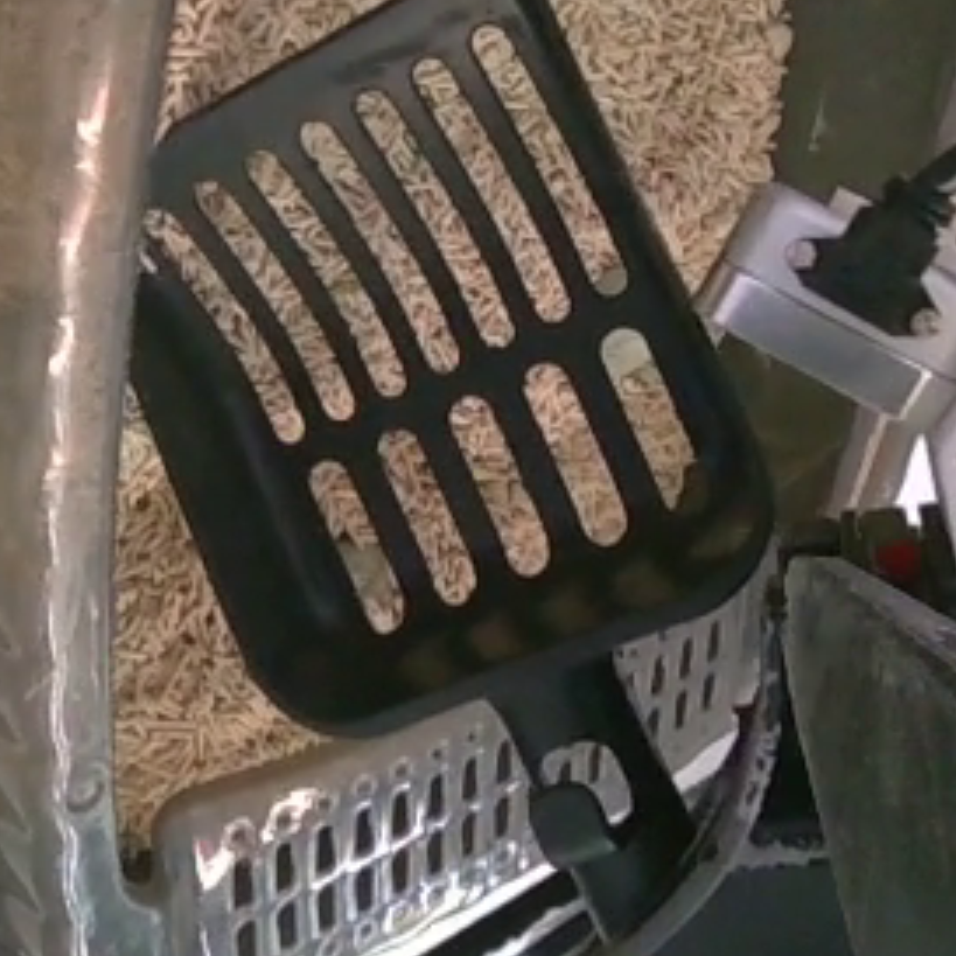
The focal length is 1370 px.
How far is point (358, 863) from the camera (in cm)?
28.7
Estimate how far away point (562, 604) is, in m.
0.230
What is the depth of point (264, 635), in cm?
25.0
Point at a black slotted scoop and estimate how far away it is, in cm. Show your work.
Location: (414, 334)
Edges: (272, 70), (664, 891)
Apparent size = √((664 − 272)² + (891 − 70)²) = 910 px
Actual size ≈ 15.4 cm
Distance from the camera = focal length × actual size / apparent size = 1370 × 15.4 / 910 = 23.2 cm
